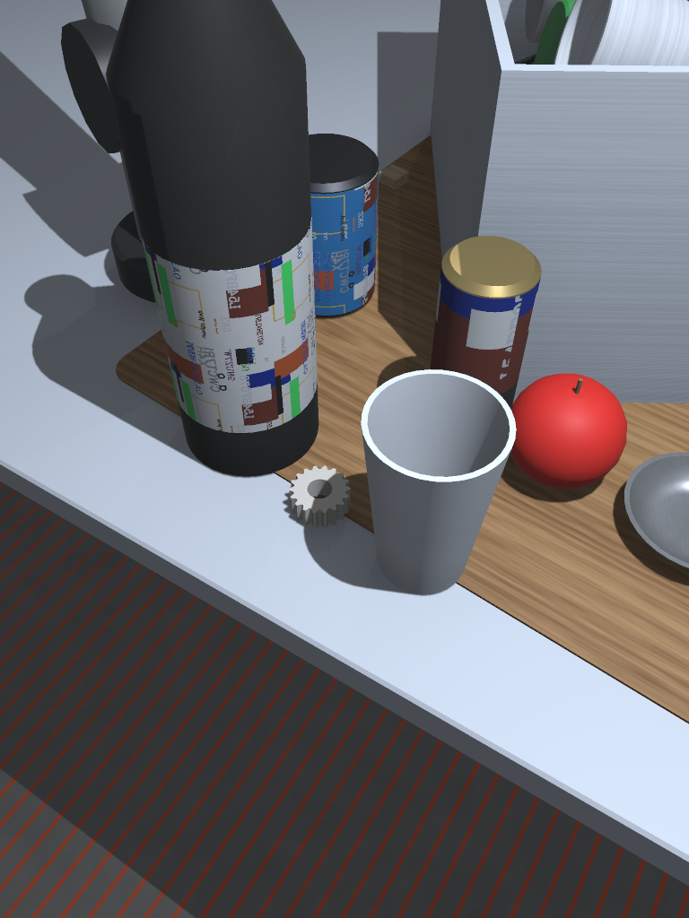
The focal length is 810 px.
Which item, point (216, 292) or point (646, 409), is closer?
point (216, 292)

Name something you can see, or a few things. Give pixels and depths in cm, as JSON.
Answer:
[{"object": "block", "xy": [393, 177], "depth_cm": 71.6}, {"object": "gear", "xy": [319, 506], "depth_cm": 47.2}]

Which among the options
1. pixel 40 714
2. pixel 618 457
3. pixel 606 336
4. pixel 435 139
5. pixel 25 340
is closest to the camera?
pixel 618 457

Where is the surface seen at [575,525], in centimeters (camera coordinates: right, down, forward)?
(13.7, 4.0, 48.2)

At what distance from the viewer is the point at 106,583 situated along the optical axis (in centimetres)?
153.5

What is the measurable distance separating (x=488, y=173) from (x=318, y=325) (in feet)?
0.678

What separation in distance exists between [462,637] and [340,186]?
295 millimetres

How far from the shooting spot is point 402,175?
2.359ft

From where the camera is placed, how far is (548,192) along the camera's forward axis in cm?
43.3

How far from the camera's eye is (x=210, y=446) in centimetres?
49.3

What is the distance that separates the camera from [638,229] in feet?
1.471

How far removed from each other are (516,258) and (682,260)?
106mm

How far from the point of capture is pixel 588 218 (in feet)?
1.457

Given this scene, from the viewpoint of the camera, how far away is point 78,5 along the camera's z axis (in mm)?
1005

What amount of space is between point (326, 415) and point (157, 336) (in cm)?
14.8

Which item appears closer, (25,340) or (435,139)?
(25,340)

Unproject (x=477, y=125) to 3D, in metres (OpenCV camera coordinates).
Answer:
(0.076, -0.191, 0.464)

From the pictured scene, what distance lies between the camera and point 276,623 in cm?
44.4
